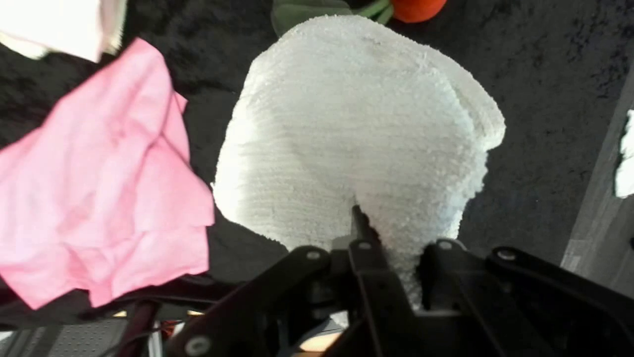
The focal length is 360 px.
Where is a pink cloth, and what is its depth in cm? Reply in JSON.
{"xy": [113, 184], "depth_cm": 35.3}
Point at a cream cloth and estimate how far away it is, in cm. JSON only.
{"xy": [54, 24], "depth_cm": 30.3}
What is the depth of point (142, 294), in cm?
43.5
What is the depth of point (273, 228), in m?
0.164
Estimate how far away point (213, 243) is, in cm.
46.3
